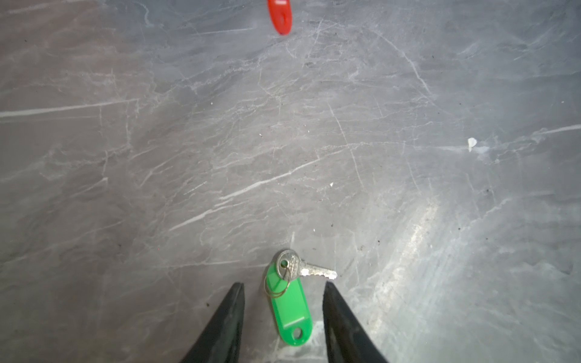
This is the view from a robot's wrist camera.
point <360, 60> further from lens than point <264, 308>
yes

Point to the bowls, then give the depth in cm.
no bowls visible

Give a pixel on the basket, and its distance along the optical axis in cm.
not in view

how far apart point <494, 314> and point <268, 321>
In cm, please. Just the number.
15.2

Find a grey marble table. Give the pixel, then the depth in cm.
<220, 141>, 17.0 cm

